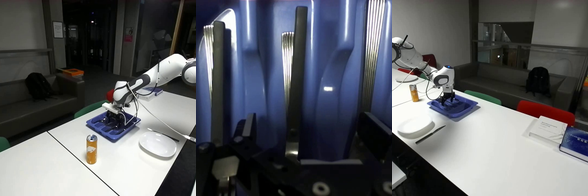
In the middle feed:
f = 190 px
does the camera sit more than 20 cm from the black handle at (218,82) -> No.
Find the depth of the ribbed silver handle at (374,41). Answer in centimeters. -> The camera is 17.7 cm from the ribbed silver handle at (374,41).
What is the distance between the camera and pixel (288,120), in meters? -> I'd say 0.172 m.
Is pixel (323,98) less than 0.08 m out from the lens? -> No.
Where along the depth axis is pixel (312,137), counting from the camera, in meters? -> The camera is 0.185 m from pixel (312,137).
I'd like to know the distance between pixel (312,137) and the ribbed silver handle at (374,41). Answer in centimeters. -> Looks like 10.4 cm.
